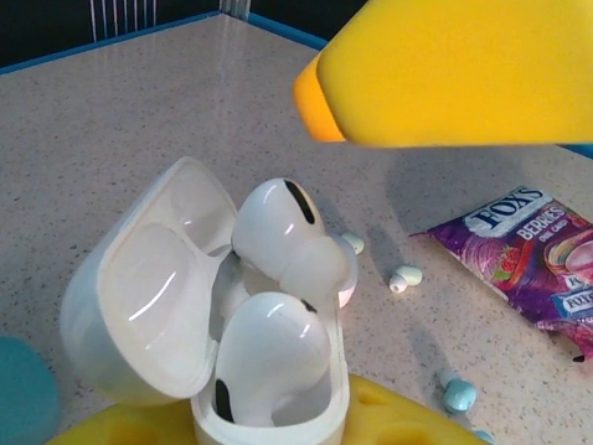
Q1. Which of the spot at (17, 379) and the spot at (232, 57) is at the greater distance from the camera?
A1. spot at (232, 57)

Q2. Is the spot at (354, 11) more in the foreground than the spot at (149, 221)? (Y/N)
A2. N

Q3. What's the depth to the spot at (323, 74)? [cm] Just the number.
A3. 7.0

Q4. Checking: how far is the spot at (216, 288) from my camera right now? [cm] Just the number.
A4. 7.6

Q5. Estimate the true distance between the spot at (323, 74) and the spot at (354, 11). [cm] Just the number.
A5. 73.4

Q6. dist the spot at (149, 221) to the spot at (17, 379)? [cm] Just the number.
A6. 19.9

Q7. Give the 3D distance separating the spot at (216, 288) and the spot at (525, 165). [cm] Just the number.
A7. 54.8

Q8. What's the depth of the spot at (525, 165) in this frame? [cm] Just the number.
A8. 55.0

